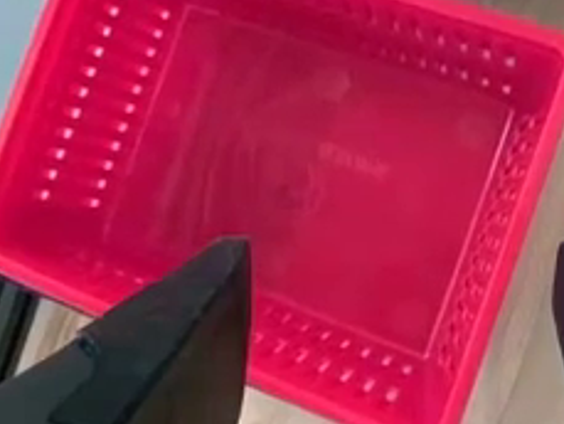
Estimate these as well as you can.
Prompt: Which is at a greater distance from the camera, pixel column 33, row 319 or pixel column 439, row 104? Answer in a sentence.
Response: Between pixel column 33, row 319 and pixel column 439, row 104, the greater distance from the camera belongs to pixel column 33, row 319.

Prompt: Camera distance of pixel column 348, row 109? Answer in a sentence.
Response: Measured from the camera, pixel column 348, row 109 is 11.7 in away.

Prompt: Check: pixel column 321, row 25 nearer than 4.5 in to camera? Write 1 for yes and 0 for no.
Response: 0

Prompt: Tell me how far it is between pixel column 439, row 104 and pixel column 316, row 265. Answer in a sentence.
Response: Between pixel column 439, row 104 and pixel column 316, row 265, the distance is 2.9 in.

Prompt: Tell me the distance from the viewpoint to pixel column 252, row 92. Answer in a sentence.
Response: In this image, the depth of pixel column 252, row 92 is roughly 12.1 in.

